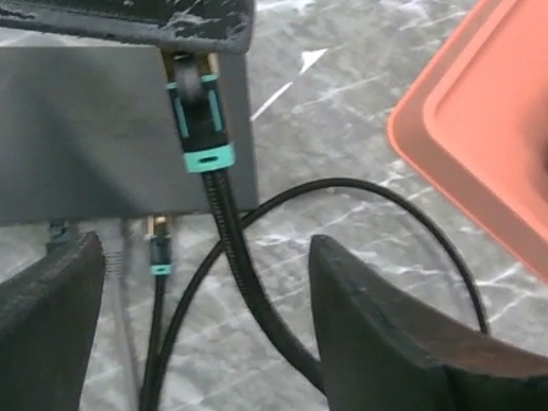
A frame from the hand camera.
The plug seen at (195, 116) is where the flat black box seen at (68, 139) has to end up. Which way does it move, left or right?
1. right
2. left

1.

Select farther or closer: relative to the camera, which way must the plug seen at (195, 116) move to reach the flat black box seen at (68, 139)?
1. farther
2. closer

1.

